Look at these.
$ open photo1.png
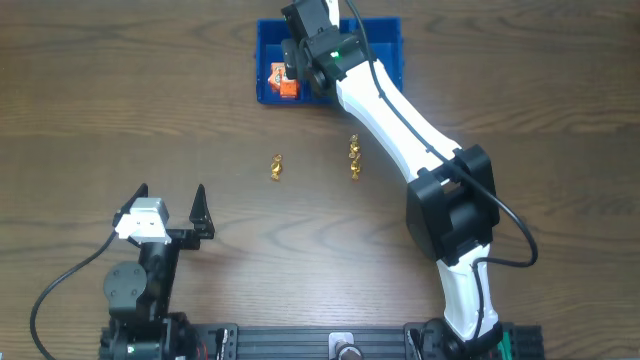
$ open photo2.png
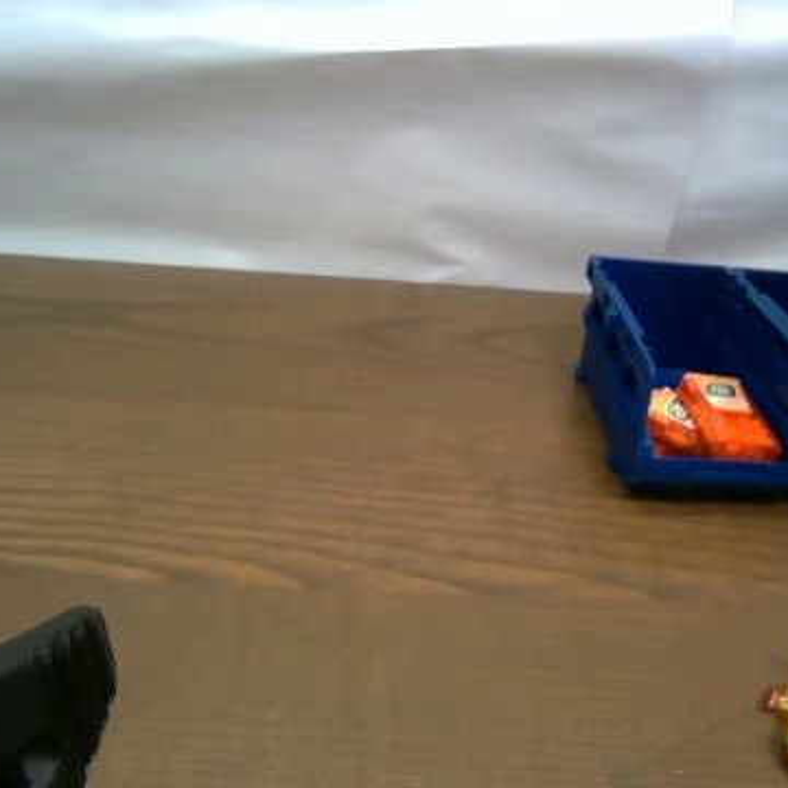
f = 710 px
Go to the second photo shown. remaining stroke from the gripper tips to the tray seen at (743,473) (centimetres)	25.5
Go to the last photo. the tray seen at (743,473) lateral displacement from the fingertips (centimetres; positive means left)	-14.4
